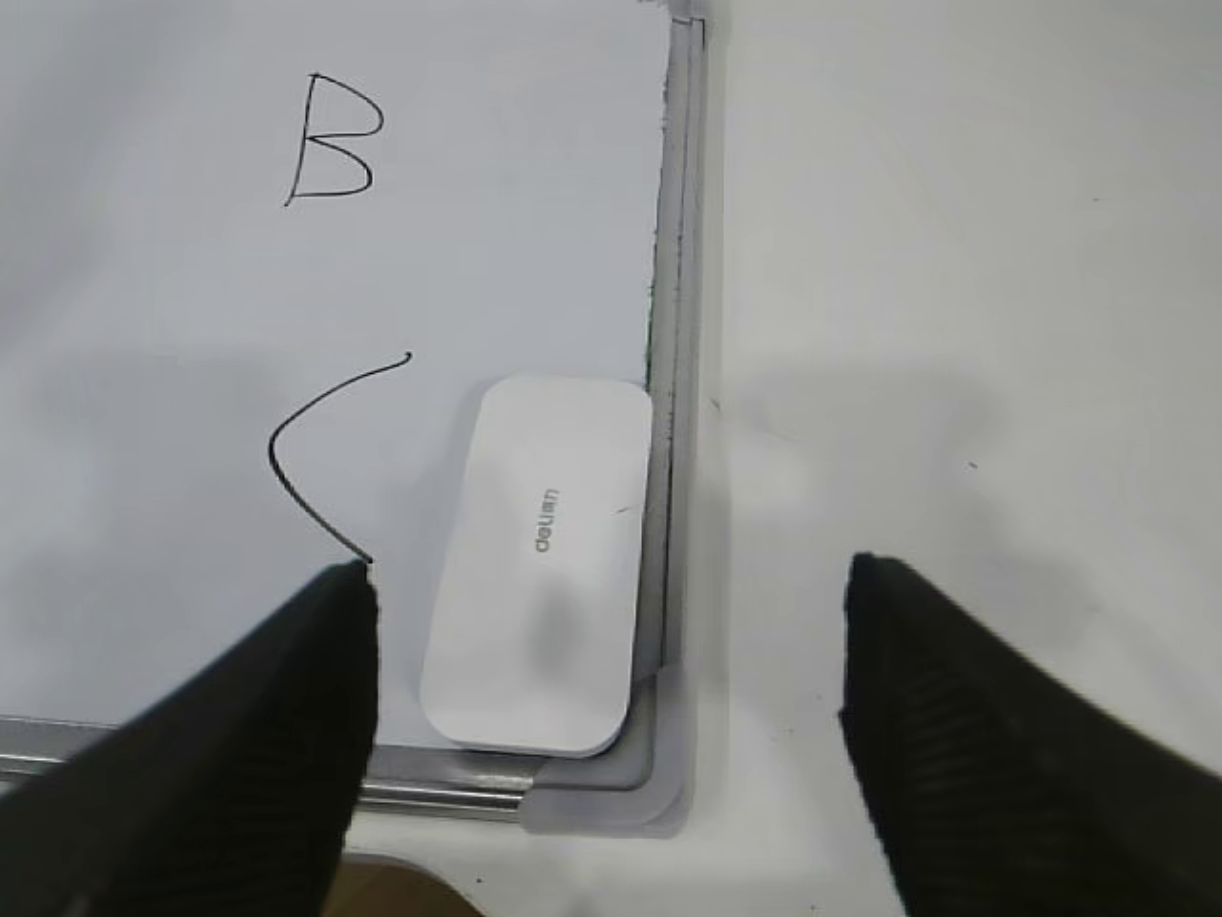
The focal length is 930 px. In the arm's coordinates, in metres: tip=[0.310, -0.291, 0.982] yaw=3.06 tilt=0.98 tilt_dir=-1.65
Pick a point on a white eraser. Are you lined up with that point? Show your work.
White eraser: pixel (541, 562)
Where the gripper would land if lowered straight down: (606, 829)
Offset right in the picture ≈ -0.018 m
Offset up in the picture ≈ 0.073 m
Picture right, in the arm's axes = (cos(yaw), sin(yaw)) = (cos(3.06), sin(3.06)) = (-0.997, 0.082)
Picture up, in the arm's axes = (-sin(yaw), cos(yaw)) = (-0.082, -0.997)
Move = offset right × picture right + offset up × picture up = -0.018 × (-0.997, 0.082) + 0.073 × (-0.082, -0.997) = (0.012, -0.074) m
Target = tip + move = (0.310, -0.291) + (0.012, -0.074) = (0.322, -0.365) m
Length of the move = √(0.012² + (-0.074)²) = 0.075 m
Lined up (within 0.02 m)? 0.075 ≥ 0.02, so no
